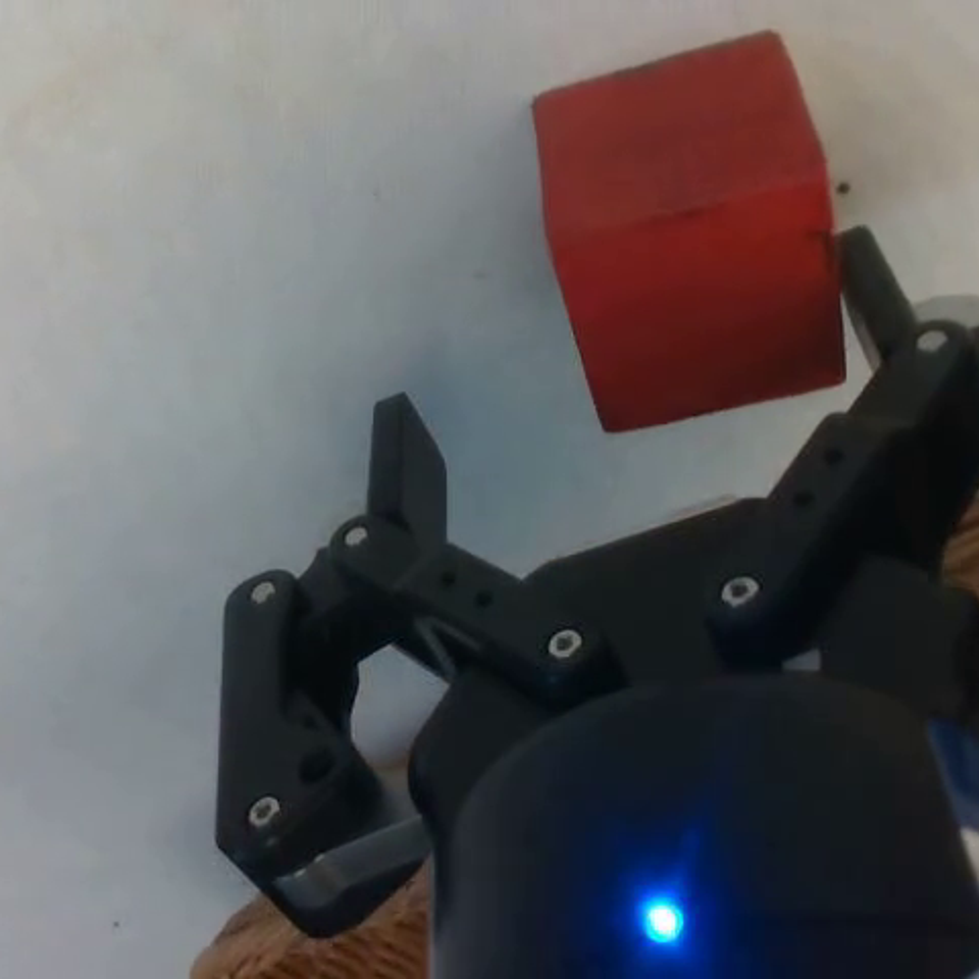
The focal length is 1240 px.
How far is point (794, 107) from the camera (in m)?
0.21
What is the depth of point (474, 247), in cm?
26.9
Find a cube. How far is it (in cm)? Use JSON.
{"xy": [690, 223], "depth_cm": 19.9}
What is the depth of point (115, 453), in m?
0.31
